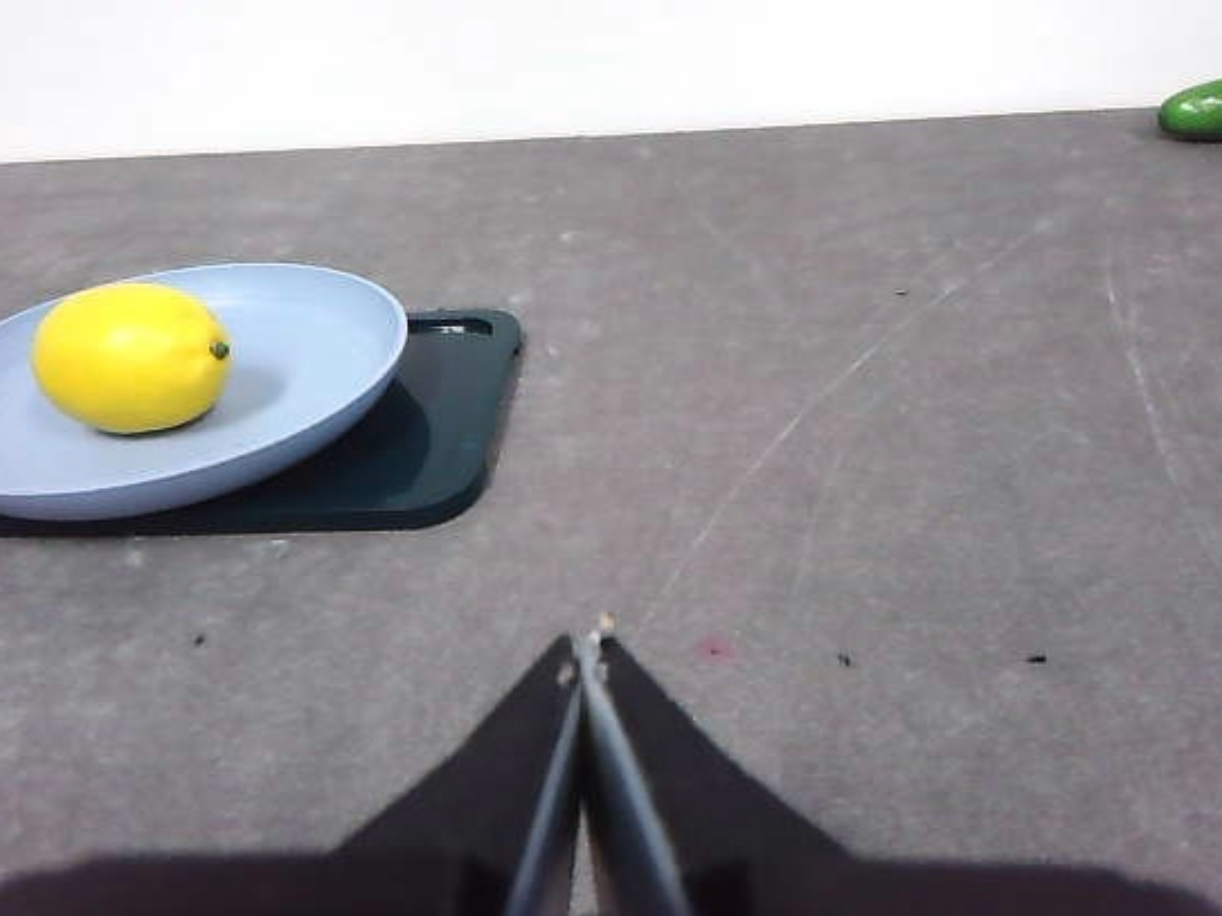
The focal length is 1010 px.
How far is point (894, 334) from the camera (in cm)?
45.3
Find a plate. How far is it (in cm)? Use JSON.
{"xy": [320, 334], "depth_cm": 45.8}
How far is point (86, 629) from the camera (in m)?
0.33
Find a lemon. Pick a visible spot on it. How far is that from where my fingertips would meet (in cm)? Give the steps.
Where the fingertips would meet: pixel (593, 708), depth ≈ 12.3 cm
Lemon: pixel (129, 356), depth ≈ 37.5 cm
Forward = object depth - fingertip depth = 37.5 - 12.3 = 25.2 cm
Right of the fingertips ≈ -16.9 cm
Down from the fingertips ≈ -7.0 cm
Distance = √(forward² + right² + down²) = √(25.2² + (-16.9)² + (-7.0)²) = 31.1 cm
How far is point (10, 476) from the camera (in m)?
0.39
